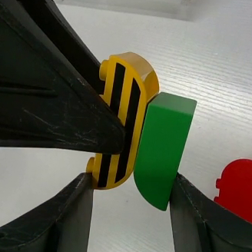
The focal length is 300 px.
A ruler laid along the green lego @ (164,150) would read about 5 cm.
The green lego @ (164,150) is at a depth of 13 cm.
The real-world width of the green lego @ (164,150) is close to 2 cm.
The distance from the camera to the yellow black-striped lego @ (126,120) comes out to 13 cm.
